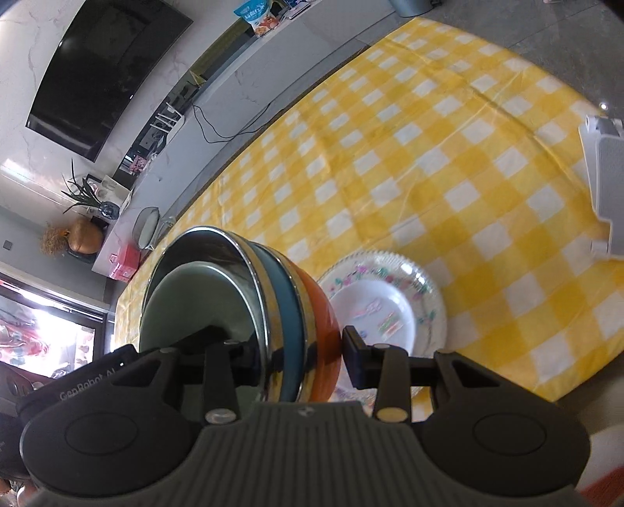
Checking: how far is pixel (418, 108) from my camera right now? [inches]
13 inches.
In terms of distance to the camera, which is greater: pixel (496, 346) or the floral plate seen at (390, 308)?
The floral plate seen at (390, 308).
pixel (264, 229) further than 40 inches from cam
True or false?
False.
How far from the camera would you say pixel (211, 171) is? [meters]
1.71 meters.
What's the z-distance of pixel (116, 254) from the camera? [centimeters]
215 centimeters.
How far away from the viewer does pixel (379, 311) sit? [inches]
10 inches.
